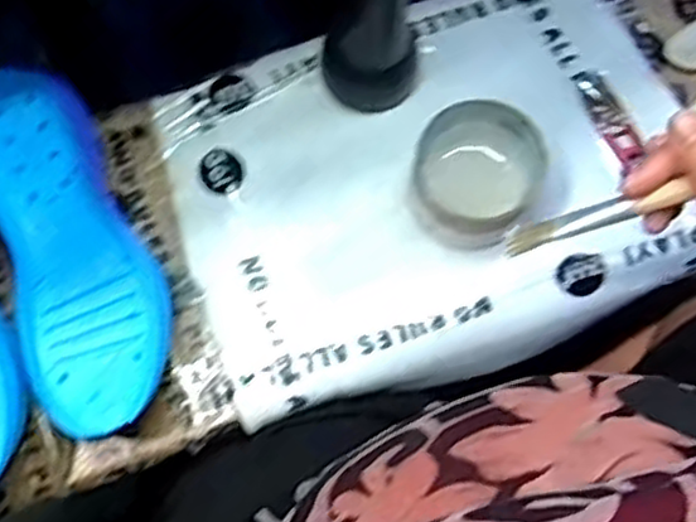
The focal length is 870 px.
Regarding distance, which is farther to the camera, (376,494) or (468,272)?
(468,272)

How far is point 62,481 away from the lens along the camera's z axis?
55.1 cm

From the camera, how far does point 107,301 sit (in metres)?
0.54

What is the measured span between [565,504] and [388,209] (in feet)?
1.12

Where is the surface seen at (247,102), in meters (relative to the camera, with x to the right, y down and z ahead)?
(-0.071, -0.111, 0.618)

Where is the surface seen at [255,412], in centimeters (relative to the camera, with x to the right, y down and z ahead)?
(-6.1, 10.0, 56.2)

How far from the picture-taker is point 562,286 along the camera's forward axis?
58.4cm

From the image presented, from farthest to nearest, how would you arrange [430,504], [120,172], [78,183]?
1. [120,172]
2. [78,183]
3. [430,504]

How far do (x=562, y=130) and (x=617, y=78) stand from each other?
0.196ft

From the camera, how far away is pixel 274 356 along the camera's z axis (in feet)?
1.87

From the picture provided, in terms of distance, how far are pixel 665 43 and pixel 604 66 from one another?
4.7 centimetres

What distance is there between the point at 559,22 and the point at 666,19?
0.08 metres

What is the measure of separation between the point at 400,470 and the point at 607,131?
13.07 inches

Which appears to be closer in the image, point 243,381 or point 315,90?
point 243,381

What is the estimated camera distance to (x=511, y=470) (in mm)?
376

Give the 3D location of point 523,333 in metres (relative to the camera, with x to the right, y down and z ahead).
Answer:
(0.118, 0.049, 0.583)

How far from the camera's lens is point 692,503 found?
27.5cm

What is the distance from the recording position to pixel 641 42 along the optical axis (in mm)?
645

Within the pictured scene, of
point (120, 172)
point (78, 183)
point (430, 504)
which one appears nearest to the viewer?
point (430, 504)

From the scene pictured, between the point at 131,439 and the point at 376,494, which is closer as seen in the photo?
the point at 376,494

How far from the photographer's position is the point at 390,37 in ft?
1.84

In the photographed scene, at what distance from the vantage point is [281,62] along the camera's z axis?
24.72 inches

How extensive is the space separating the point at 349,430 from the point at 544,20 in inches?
12.93
